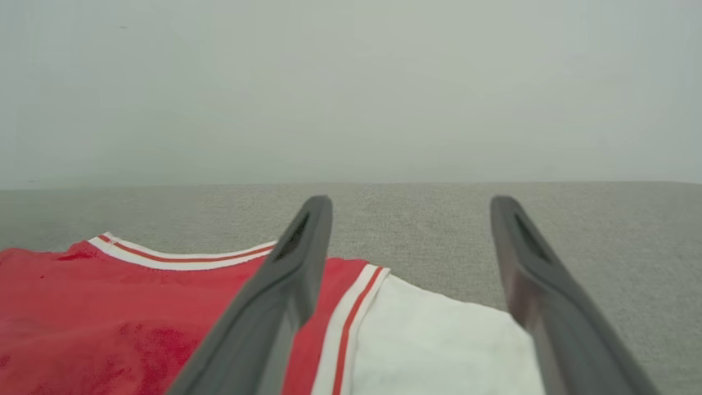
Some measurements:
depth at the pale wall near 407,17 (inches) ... 18.9
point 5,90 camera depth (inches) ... 25.3
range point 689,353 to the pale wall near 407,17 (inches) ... 17.1
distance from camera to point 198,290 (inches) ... 11.2
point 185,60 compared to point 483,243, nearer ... point 483,243
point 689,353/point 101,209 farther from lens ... point 101,209
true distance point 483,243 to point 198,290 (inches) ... 8.1
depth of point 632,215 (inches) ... 12.5
